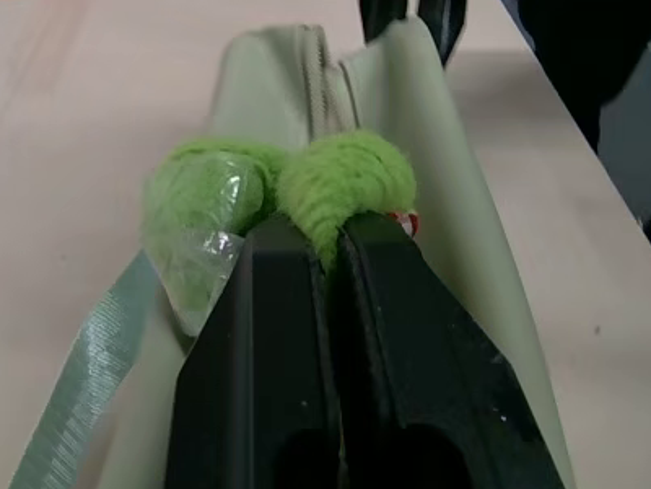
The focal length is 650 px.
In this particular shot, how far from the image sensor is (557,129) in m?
0.397

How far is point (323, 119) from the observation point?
158 millimetres

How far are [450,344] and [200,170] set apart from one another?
5.3 centimetres

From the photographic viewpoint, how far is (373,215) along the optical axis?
88 mm

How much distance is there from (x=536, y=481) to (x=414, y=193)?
50 mm

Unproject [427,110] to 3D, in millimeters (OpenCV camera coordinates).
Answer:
(22, -29, 137)

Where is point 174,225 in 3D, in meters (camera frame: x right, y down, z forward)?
(-0.025, -0.003, 0.106)

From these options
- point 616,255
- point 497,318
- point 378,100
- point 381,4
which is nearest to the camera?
point 497,318

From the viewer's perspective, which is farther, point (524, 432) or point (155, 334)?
point (155, 334)

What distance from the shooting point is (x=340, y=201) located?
8.9 cm

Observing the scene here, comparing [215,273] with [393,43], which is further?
[393,43]

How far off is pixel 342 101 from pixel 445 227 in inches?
2.19

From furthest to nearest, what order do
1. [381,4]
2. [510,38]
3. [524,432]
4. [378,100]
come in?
[510,38], [381,4], [378,100], [524,432]

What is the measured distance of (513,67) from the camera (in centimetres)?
44.7

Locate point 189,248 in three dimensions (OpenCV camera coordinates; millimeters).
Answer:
(-22, 1, 106)

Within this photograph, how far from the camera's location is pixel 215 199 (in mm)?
102

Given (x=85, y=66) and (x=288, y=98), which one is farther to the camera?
(x=85, y=66)

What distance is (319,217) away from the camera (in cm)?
8.7

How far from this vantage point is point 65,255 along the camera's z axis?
336 mm

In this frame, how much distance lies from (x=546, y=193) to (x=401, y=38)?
0.218 m

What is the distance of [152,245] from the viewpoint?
11.2 cm

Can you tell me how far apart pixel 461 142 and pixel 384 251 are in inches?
2.42

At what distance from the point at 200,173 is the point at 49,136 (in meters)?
0.361
